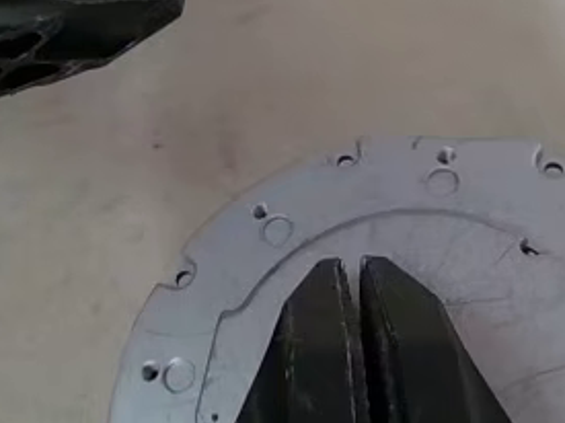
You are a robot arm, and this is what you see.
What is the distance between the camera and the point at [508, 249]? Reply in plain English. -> Along the camera's viewing axis, the point at [508, 249] is 11.0 centimeters out.
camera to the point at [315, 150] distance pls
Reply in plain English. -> From where the picture was taken, the point at [315, 150] is about 16.6 centimeters away.
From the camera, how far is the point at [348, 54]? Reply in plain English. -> The estimated depth of the point at [348, 54] from the camera is 17.6 centimeters.
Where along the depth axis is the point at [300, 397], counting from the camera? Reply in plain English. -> Relative to the camera, the point at [300, 397] sits at a depth of 7.2 centimeters.
